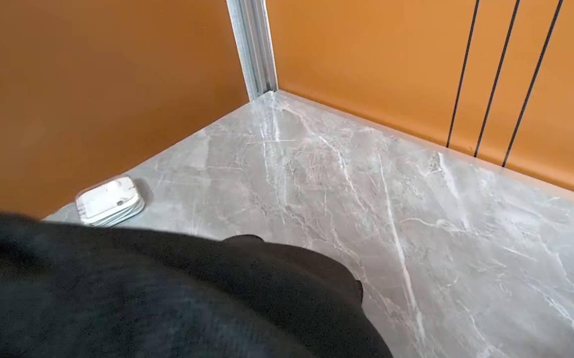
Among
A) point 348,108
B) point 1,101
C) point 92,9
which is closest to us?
point 1,101

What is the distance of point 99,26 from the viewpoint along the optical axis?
444 millimetres

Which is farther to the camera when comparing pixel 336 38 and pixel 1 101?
pixel 336 38

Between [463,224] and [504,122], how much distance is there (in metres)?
0.143

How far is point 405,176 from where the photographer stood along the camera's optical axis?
36.7cm

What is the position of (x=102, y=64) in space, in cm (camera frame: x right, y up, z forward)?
(-22.1, 12.7, 45.6)

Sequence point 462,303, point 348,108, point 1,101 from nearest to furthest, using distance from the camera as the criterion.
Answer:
point 462,303 → point 1,101 → point 348,108

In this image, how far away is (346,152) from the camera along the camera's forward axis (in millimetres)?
418

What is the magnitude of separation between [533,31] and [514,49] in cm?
2.0

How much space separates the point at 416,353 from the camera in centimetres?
21.9

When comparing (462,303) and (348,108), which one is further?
(348,108)

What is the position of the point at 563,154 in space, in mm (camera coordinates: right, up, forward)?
(304, 26, 330)

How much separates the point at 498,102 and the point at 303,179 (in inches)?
9.34

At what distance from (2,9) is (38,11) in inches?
1.13

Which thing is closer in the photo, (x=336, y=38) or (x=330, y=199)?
(x=330, y=199)

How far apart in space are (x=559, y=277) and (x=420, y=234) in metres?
0.118

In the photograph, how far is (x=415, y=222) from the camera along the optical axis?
0.312 m

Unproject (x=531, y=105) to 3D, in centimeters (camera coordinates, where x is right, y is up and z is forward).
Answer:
(26.4, 7.4, 33.3)

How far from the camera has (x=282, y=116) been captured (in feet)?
1.655

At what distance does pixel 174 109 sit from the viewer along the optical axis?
53.8 cm

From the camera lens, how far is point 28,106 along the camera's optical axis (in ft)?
1.378

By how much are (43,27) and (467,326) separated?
1.639ft

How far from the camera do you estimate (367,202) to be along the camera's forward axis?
0.343 m
